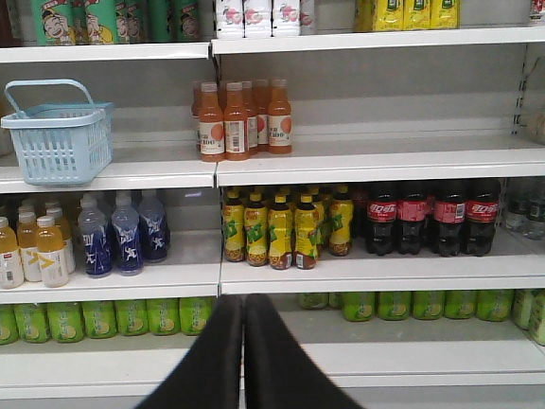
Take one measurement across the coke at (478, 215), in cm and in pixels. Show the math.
Physical span ≈ 7.8 cm
Edges: (466, 214), (496, 218)
Apparent span = sqrt((496 - 466)^2 + (218 - 214)^2) = 30 px
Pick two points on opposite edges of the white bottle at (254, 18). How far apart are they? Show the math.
Physical span ≈ 5.9 cm
Edges: (244, 18), (270, 18)
Apparent span = 270 - 244 = 26 px
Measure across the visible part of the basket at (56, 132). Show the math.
Physical span ≈ 23.9 cm
Edges: (10, 132), (110, 132)
Apparent span = 110 - 10 = 100 px
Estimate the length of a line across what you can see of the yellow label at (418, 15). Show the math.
Physical span ≈ 5.8 cm
Edges: (404, 15), (430, 15)
Apparent span = 430 - 404 = 26 px
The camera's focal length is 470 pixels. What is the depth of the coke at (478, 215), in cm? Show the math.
Depth = focal length * physical span / apparent span = 470 * 7.8 / 30 = 122.2 cm
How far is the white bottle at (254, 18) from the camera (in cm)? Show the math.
Depth = focal length * physical span / apparent span = 470 * 5.9 / 26 = 106.7 cm
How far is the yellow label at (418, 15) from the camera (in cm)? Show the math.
Depth = focal length * physical span / apparent span = 470 * 5.8 / 26 = 104.8 cm
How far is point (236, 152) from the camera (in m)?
1.217
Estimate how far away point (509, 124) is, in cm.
139.9
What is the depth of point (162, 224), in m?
1.345
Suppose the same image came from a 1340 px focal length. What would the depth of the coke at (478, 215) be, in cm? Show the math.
Depth = focal length * physical span / apparent span = 1340 * 7.8 / 30 = 348.4 cm
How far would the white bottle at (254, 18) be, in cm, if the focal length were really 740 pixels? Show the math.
Depth = focal length * physical span / apparent span = 740 * 5.9 / 26 = 167.9 cm
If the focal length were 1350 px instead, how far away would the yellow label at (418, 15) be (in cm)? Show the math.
Depth = focal length * physical span / apparent span = 1350 * 5.8 / 26 = 301.2 cm
